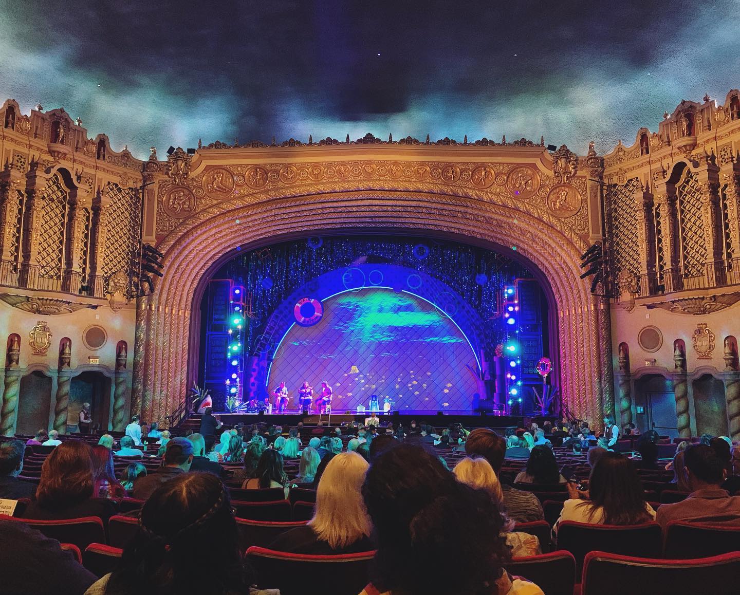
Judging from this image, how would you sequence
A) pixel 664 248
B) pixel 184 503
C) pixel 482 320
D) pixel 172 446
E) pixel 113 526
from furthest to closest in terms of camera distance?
pixel 482 320
pixel 664 248
pixel 172 446
pixel 113 526
pixel 184 503

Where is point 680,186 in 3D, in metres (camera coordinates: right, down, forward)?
(9.30, -3.32, 17.80)

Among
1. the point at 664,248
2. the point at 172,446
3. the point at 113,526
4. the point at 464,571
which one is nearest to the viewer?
the point at 464,571

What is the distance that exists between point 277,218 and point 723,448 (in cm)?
1706

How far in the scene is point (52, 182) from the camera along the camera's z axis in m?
18.0

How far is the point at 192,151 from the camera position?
20.3 meters

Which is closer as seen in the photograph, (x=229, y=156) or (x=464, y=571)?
(x=464, y=571)

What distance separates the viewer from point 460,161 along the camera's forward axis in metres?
19.9

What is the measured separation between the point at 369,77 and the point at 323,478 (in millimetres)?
18322

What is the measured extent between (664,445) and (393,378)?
13032 mm

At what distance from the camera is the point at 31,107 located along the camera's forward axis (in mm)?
18891

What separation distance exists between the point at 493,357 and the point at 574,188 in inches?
264

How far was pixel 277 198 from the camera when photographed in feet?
65.7

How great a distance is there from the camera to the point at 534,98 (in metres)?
20.0

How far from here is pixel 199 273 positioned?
21.1 meters

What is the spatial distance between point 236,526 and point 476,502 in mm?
747

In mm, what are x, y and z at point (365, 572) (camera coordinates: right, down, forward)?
(-18, 1103, 2379)

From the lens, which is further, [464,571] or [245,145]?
[245,145]

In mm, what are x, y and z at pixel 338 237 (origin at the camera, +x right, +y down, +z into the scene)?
(-1226, -2323, 23031)

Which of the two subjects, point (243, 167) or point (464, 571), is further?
point (243, 167)

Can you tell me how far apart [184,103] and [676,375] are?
58.1ft

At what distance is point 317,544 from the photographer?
2723 mm

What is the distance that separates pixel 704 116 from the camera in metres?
17.2
